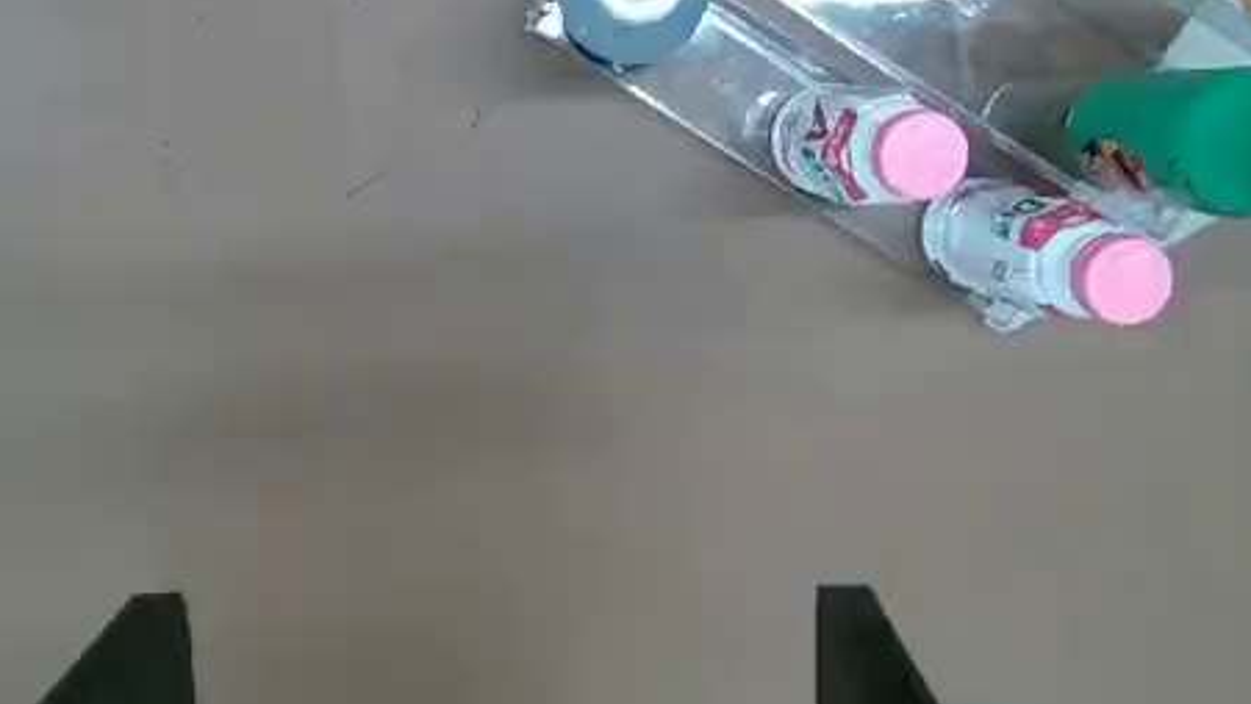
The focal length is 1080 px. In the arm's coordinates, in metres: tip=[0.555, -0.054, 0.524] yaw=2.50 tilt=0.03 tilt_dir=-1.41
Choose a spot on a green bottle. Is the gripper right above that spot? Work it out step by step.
Green bottle: pixel (1238, 139)
Spot straight below the gripper: (576, 227)
Offset right in the picture: about 0.274 m
Offset up in the picture: about 0.058 m
Picture right, in the arm's axes = (cos(yaw), sin(yaw)) = (cos(2.50), sin(2.50)) = (-0.801, 0.598)
Picture up, in the arm's axes = (-sin(yaw), cos(yaw)) = (-0.598, -0.801)
Move = offset right * picture right + offset up * picture up = 0.274 * (-0.801, 0.598) + 0.058 * (-0.598, -0.801) = (-0.254, 0.117) m
Goal = tip + move = (0.555, -0.054) + (-0.254, 0.117) = (0.301, 0.063) m
Length of the move = sqrt((-0.254)^2 + 0.117^2) = 0.280 m
Lined up (within 0.02 m)? 0.280 >= 0.02, so no
